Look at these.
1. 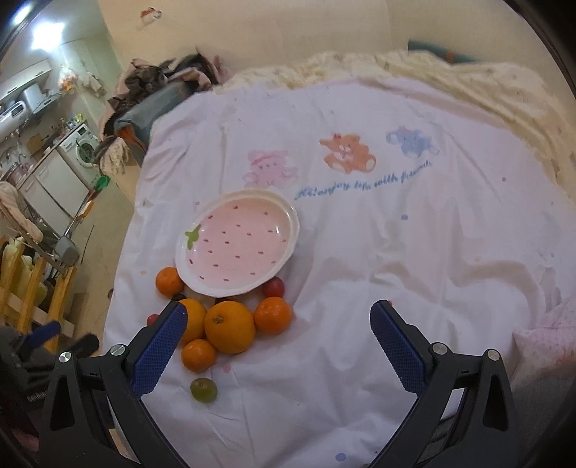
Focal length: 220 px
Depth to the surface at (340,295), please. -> 0.254 meters.
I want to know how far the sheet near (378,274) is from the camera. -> 0.259 meters.
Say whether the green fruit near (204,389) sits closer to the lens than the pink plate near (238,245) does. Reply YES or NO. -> YES.
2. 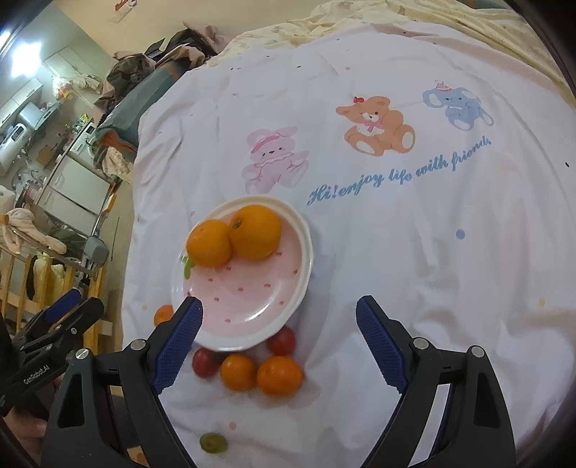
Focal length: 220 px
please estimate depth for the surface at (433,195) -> 0.200 meters.
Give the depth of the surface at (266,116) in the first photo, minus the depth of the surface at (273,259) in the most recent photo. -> 0.316 meters.
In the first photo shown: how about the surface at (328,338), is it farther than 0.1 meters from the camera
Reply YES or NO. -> YES.
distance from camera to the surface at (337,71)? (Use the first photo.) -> 0.810 meters.
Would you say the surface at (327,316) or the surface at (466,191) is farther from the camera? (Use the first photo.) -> The surface at (466,191).
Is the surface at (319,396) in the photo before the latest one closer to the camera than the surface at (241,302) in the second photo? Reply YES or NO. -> YES.
